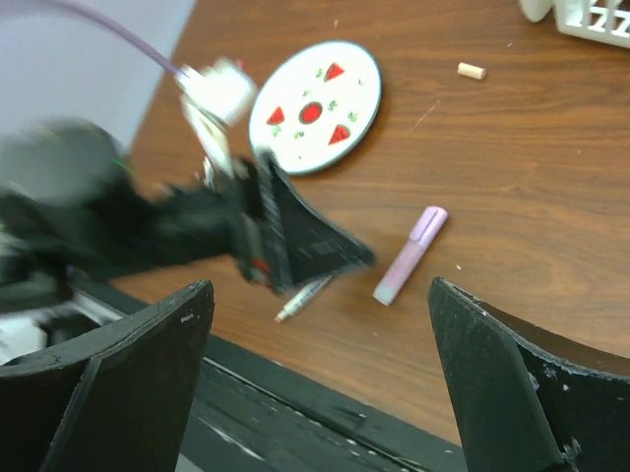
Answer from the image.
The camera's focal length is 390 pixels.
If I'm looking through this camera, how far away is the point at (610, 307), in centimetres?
32.5
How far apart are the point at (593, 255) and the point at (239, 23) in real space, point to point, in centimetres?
67.7
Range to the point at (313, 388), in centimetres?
42.6
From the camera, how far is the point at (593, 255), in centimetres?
34.2
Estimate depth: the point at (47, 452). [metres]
0.064
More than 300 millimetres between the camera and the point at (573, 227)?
Yep
